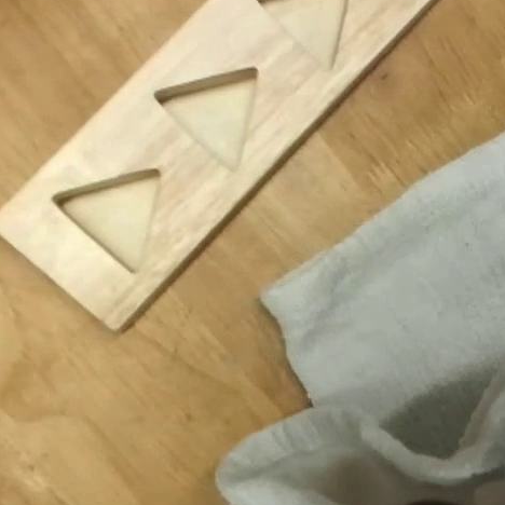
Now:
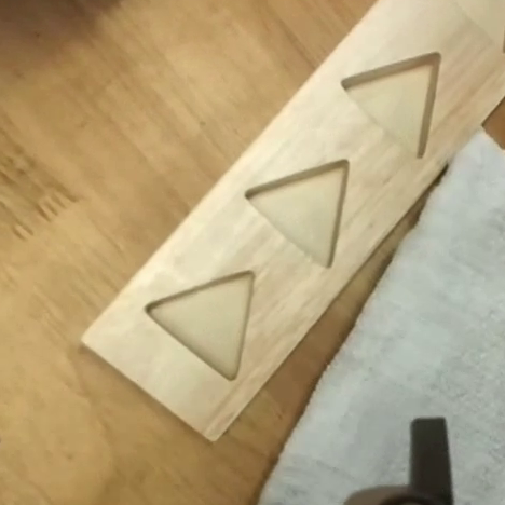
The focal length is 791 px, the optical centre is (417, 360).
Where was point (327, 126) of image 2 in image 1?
[237, 34]
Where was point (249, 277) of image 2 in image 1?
[157, 176]
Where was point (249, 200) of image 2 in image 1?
[161, 102]
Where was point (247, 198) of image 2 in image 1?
[158, 99]
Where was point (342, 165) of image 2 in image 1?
[252, 74]
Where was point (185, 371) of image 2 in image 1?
[89, 262]
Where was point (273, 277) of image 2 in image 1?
[179, 177]
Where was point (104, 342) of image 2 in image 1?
[10, 227]
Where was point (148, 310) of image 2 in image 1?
[58, 201]
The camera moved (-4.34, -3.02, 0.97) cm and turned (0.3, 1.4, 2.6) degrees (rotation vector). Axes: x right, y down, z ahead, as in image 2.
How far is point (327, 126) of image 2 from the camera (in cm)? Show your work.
Match in image 1: (237, 34)
Lens distortion: small
Corrected for the turn = (237, 34) rotated by (-0.3, -1.4, -2.6) degrees = (202, 46)
Shift in x = 202 − 327 = -125 px
Pixels from centre = 202 − 417 = -215 px
Depth = (focal length × move right − pixels from centre × move ahead) ÷ shift = (791 × (-4.34) − (-215) × 0.97) ÷ (-125) = (-3432.94 − (-208.55)) ÷ (-125) = -3224.39 ÷ (-125) = 25.8 cm
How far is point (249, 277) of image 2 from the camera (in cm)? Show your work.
Match in image 1: (157, 176)
Lens distortion: small
Corrected for the turn = (157, 176) rotated by (-0.3, -1.4, -2.6) degrees = (128, 191)
Shift in x = 128 − 249 = -121 px
Pixels from centre = 128 − 417 = -289 px
Depth = (focal length × move right − pixels from centre × move ahead) ÷ shift = (791 × (-4.34) − (-289) × 0.97) ÷ (-121) = (-3432.94 − (-280.33)) ÷ (-121) = -3152.61 ÷ (-121) = 26.1 cm
